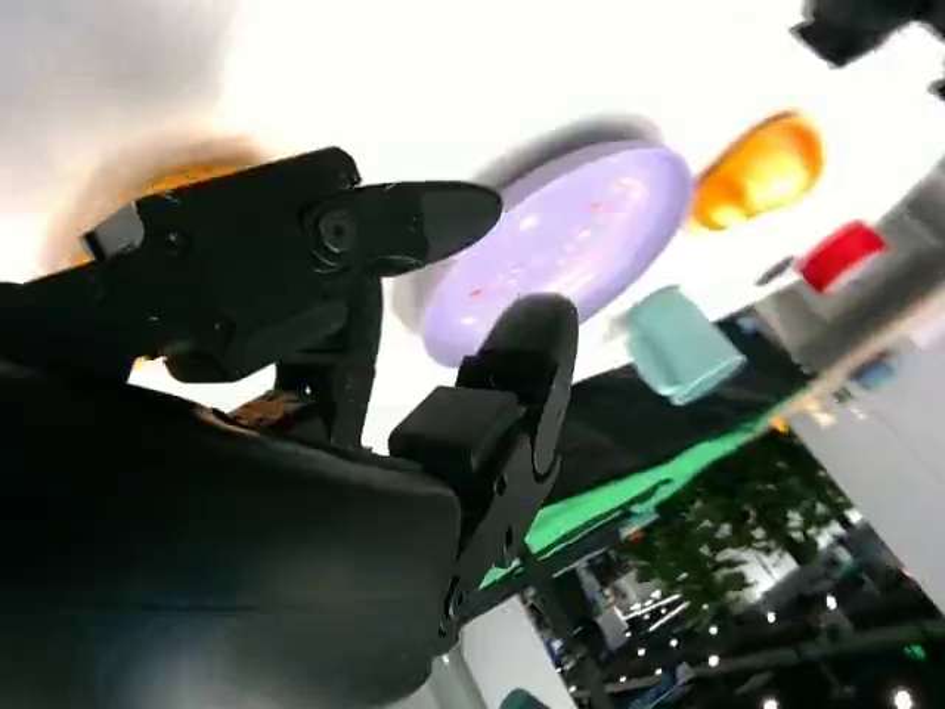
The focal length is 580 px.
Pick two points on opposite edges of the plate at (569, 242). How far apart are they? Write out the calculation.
Real size ~ 18.0 cm
Edge pixels: (424, 345), (678, 155)
Apparent size = sqrt((678 - 424)**2 + (345 - 155)**2) = 317 px
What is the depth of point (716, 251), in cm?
55.2
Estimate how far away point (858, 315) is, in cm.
206.5
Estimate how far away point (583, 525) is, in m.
1.195
